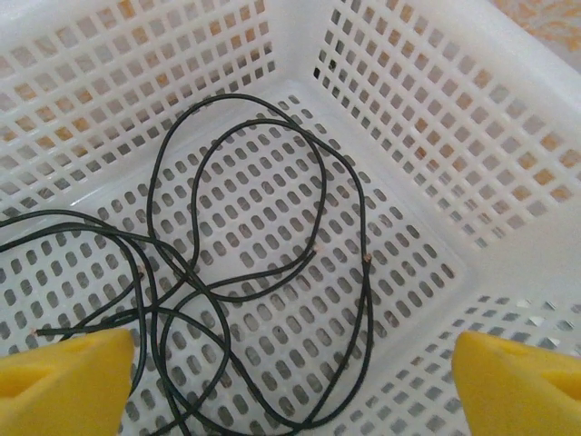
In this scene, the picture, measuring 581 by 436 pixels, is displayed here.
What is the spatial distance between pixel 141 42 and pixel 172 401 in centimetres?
19.3

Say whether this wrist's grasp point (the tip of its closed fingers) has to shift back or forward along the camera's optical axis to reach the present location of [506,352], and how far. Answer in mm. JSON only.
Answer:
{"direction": "back", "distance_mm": 17}

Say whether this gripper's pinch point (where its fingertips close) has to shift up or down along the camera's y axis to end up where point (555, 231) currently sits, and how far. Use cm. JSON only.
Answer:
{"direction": "up", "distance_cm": 2.8}

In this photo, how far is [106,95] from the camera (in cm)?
20.2

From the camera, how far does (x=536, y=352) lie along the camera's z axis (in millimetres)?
77

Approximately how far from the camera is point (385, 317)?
209 millimetres

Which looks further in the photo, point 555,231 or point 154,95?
point 154,95

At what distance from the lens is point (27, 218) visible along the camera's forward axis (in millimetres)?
213

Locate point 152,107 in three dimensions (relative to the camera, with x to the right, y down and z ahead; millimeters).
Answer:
(-92, -70, 230)

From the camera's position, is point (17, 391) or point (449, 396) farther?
point (449, 396)

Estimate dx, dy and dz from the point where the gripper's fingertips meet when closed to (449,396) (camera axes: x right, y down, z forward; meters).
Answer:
(0.064, 0.040, 0.052)

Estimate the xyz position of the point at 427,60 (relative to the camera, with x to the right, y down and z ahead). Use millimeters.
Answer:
(69, -80, 182)

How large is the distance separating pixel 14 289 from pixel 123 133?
111mm

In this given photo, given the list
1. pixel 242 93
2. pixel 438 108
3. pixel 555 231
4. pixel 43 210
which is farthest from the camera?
pixel 242 93

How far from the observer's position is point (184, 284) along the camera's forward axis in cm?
20.8

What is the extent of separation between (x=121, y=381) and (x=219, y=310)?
4.28 inches

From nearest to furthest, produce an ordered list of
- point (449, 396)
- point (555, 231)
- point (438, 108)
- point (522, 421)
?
1. point (522, 421)
2. point (449, 396)
3. point (555, 231)
4. point (438, 108)

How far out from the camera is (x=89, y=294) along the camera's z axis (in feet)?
0.673

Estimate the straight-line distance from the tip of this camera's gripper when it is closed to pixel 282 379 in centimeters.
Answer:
11.4

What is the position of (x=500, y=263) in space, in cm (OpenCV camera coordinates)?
(11.8, 2.8, 20.1)

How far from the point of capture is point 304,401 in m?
0.190

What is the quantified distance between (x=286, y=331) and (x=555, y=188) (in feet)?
0.497

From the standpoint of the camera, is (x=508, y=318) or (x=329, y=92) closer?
(x=508, y=318)

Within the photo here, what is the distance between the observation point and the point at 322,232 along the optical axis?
0.734 feet

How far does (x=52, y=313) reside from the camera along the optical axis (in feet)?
0.659

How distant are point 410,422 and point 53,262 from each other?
212mm

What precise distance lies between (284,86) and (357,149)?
72 mm
